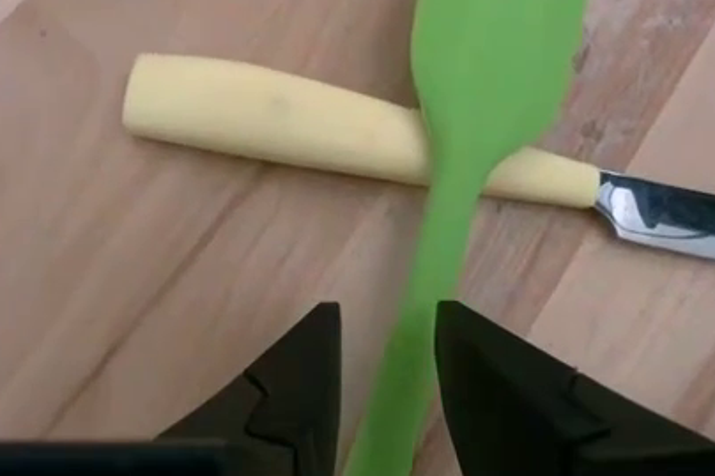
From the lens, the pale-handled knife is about 9.7cm away.
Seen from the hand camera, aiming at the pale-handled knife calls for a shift up.
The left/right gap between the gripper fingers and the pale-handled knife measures 2.6cm to the left.
